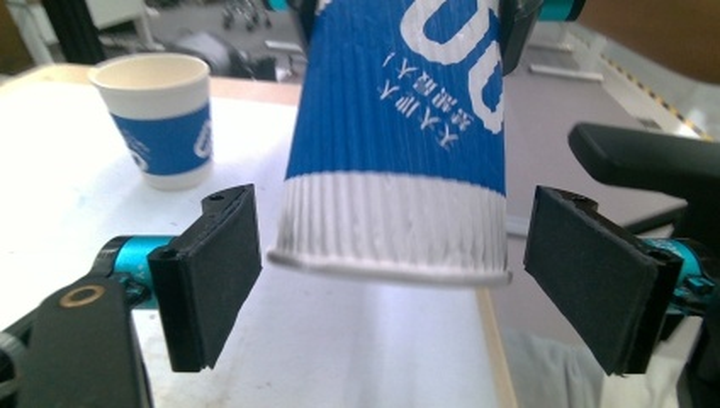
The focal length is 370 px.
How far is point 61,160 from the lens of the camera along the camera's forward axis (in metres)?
0.333

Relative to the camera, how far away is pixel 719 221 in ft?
0.973

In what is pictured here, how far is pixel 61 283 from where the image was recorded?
229mm

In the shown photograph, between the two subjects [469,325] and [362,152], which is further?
[469,325]

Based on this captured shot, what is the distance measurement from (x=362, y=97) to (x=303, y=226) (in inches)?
1.57

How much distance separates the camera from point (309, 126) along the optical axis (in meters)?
0.109

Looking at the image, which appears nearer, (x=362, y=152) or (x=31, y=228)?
(x=362, y=152)

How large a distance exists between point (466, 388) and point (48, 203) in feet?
1.081

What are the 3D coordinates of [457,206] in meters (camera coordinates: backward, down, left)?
(-0.099, 0.001, -0.027)

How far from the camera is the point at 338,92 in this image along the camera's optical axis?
0.106 meters

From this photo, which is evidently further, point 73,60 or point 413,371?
point 73,60

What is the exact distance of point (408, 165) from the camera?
99 millimetres

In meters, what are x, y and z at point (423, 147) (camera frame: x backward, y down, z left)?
(-0.100, -0.015, -0.018)

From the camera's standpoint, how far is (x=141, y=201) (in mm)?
295

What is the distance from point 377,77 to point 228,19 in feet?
11.803

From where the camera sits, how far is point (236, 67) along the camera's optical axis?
6.249 feet

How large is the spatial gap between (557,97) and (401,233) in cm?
253.3

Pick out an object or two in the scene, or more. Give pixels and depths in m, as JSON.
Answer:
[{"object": "lone upright cup", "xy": [160, 119], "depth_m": 0.261}]
